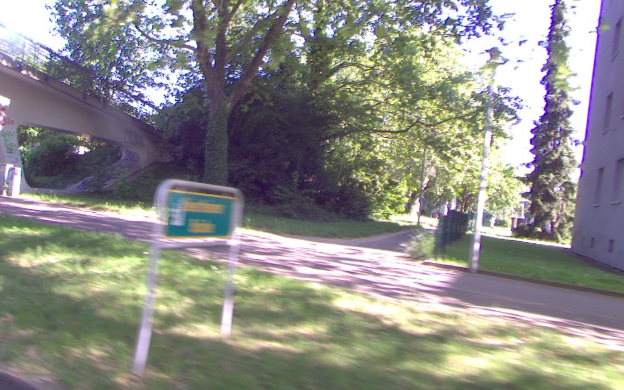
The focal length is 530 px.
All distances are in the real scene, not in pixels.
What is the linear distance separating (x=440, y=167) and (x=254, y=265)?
25695 millimetres

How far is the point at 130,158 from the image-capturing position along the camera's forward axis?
88.8 feet

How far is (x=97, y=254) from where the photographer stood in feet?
24.8

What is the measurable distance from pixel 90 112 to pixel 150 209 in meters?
8.51

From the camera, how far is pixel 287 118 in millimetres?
25752

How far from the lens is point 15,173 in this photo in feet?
54.5

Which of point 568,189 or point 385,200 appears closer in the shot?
point 568,189

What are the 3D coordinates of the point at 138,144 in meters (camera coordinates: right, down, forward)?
(-8.85, -2.46, 26.10)

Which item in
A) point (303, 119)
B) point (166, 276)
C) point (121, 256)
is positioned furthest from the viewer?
point (303, 119)

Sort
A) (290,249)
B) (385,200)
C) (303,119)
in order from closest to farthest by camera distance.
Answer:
(290,249), (303,119), (385,200)

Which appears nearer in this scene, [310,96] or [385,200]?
[310,96]

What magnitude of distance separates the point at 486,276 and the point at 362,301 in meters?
5.28

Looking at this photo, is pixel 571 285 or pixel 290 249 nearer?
pixel 571 285

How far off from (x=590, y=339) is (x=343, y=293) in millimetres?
2915

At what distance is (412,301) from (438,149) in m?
20.3

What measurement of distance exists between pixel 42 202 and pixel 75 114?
647 cm

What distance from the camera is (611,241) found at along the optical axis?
18952 millimetres

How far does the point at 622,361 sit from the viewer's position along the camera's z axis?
5879mm

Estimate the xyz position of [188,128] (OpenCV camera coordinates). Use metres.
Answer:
(-6.52, -3.37, 27.16)

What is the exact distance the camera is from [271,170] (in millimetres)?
24314

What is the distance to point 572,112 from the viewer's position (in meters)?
31.2

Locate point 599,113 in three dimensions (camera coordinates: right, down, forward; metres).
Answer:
(11.86, -3.26, 23.94)

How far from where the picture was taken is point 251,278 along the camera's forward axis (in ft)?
24.3
